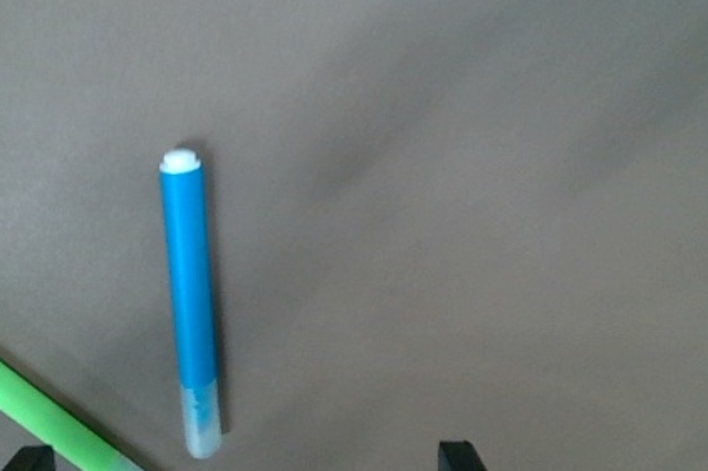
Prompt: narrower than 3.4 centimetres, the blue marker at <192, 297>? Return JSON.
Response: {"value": true}

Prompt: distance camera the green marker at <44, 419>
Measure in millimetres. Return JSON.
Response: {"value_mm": 275}

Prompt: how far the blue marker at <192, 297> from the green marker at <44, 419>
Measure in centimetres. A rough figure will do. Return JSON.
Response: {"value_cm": 9}

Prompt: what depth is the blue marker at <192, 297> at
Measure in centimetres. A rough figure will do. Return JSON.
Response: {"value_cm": 26}

